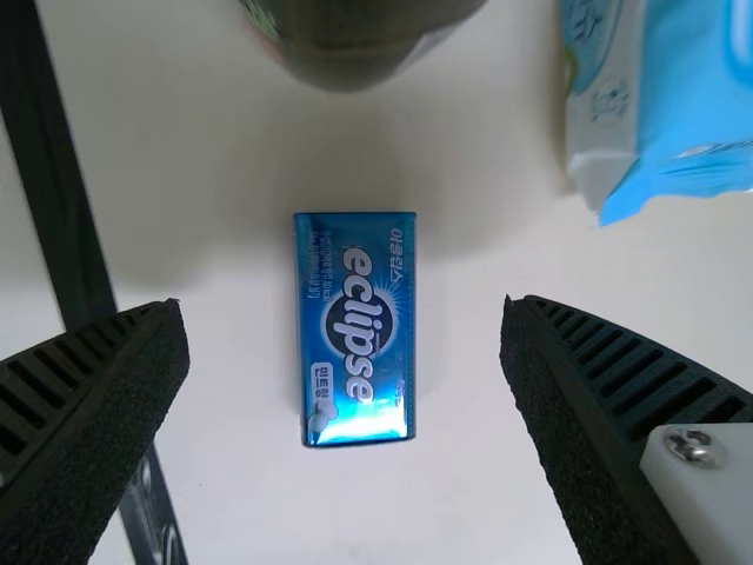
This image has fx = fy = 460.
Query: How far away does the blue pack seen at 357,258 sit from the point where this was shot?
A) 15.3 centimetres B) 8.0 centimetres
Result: A)
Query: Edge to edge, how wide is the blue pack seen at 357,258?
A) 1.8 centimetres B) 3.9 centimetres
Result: B)
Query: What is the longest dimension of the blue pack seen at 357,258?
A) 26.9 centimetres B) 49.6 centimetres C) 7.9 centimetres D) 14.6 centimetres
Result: C)
